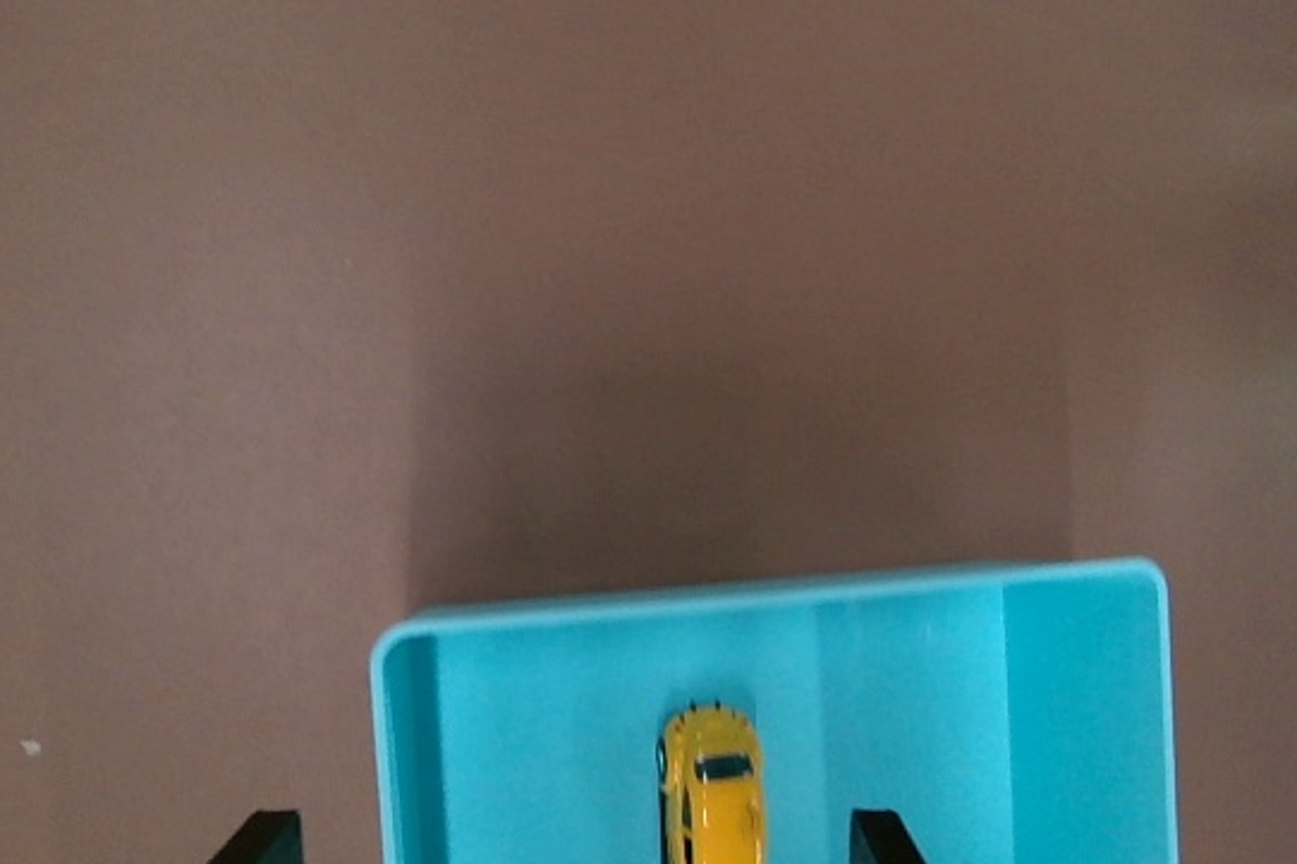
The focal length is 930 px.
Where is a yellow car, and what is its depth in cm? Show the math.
Location: (707, 747)
Opposite edges: (661, 823), (764, 820)
Apparent size = √((764 - 661)² + (823 - 820)²) = 103 px
Physical size ≈ 4.5 cm
Depth = focal length · physical size / apparent size = 930 · 4.5 / 103 = 40.6 cm
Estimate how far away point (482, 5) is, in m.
0.417
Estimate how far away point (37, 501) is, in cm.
37.1
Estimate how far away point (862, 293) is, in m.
0.461
